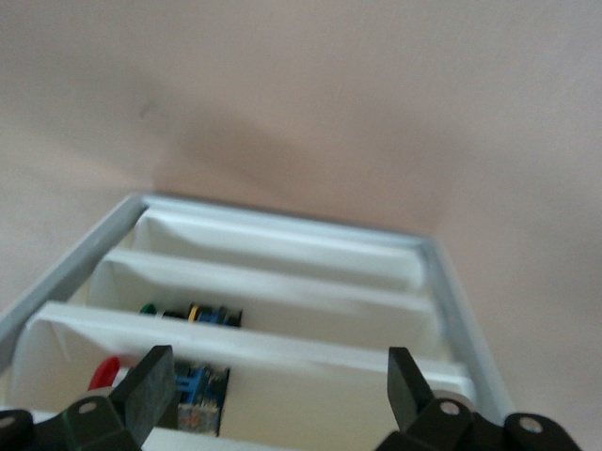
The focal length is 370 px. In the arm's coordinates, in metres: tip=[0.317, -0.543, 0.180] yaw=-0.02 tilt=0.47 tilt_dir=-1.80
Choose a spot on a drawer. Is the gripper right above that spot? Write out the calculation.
Drawer: pixel (281, 339)
Where the gripper would land: (312, 190)
Error right in the image ~ -0.007 m
Error up in the image ~ -0.027 m
Image right, in the arm's axes = (cos(yaw), sin(yaw)) = (cos(-0.02), sin(-0.02)) = (1.000, -0.020)
Image up, in the arm's axes = (-sin(yaw), cos(yaw)) = (0.020, 1.000)
Move = error right * image right + error up * image up = -0.007 * (1.000, -0.020) + (-0.027) * (0.020, 1.000) = (-0.008, -0.027) m
New position = tip + move = (0.317, -0.543) + (-0.008, -0.027) = (0.309, -0.570) m
Length of the move = sqrt((-0.008)**2 + (-0.027)**2) = 0.028 m
Lined up (within 0.02 m)? 0.028 >= 0.02, so no
